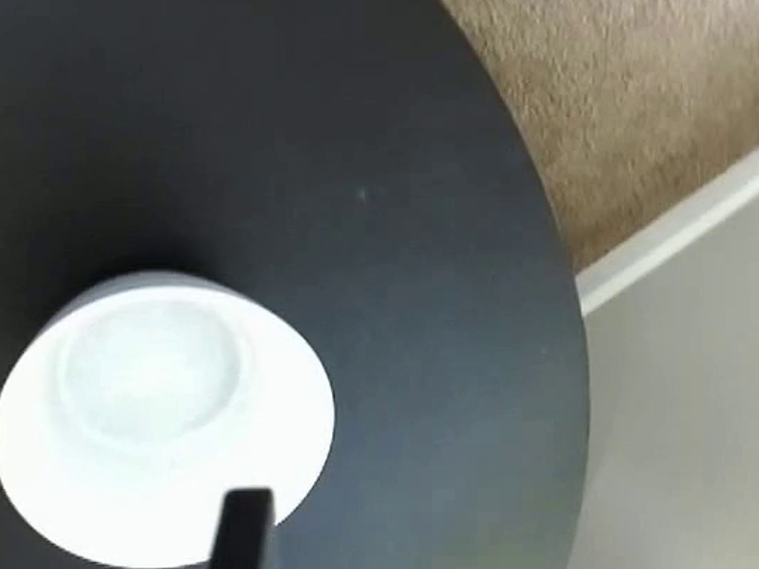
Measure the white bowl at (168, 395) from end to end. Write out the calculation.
Physical size: about 16.1 cm
Edges: (21, 356), (303, 497)
Size in pixels = sqrt((303 - 21)^2 + (497 - 356)^2) = 315 px
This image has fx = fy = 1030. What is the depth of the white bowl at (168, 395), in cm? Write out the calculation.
Distance = focal length * physical size / size in pixels = 1030 * 16.1 / 315 = 52.6 cm
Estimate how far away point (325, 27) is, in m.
0.492
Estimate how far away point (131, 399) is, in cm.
57.9
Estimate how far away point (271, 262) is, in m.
0.555
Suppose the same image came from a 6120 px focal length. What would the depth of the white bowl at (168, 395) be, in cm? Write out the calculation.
Distance = focal length * physical size / size in pixels = 6120 * 16.1 / 315 = 312.8 cm
